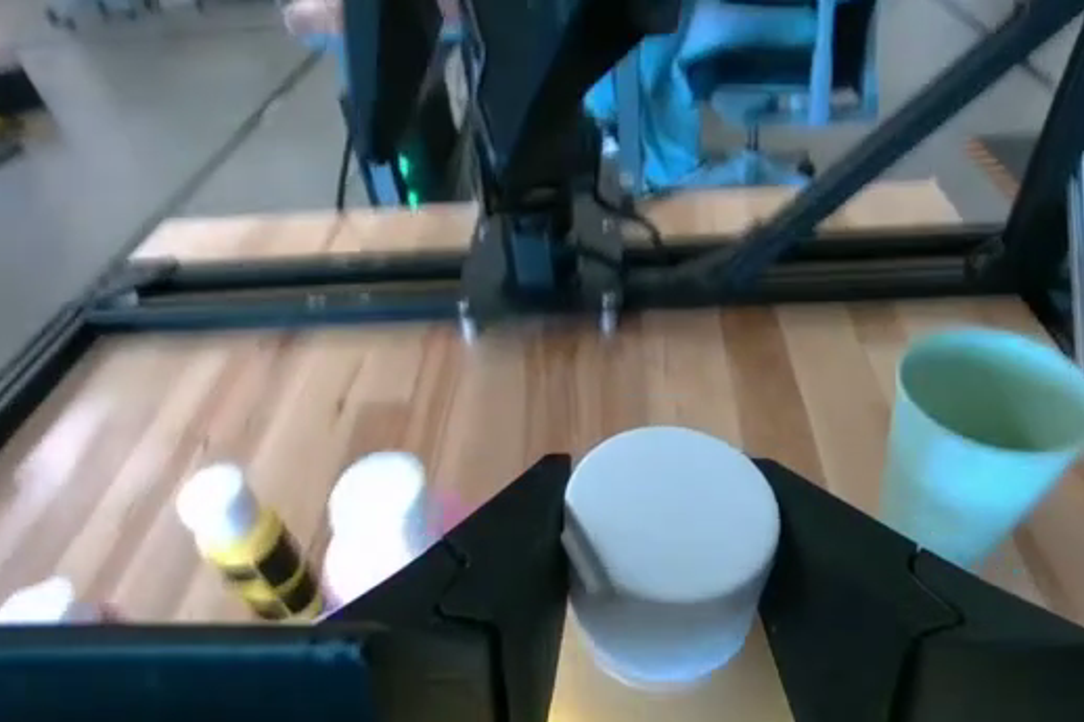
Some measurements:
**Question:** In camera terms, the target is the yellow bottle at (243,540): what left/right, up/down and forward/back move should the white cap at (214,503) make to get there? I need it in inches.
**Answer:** Right by 0.3 in, down by 0.7 in and forward by 0.4 in

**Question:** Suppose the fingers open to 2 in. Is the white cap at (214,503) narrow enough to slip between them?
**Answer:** Yes

